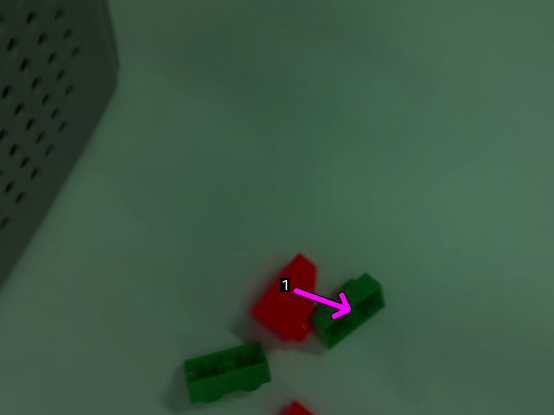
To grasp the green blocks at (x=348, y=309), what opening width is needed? approx. 1.7 centimetres
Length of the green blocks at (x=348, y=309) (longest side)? approx. 3.2 centimetres
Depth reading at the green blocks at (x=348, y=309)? approx. 20.9 centimetres
